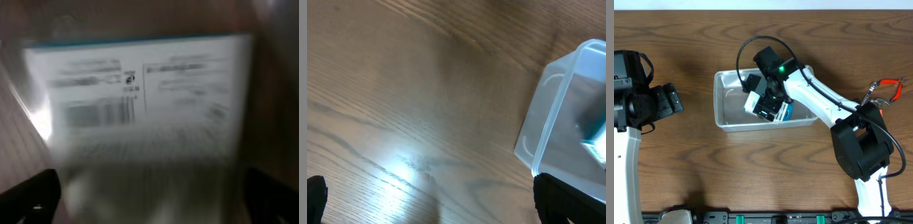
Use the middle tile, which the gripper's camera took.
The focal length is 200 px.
Relative to the jaws, the side-to-side position of the container at (554, 115) is 5.5 in to the right.
The fingertips would draw level with the container at (554, 115) after a forward move of 5.6 in.
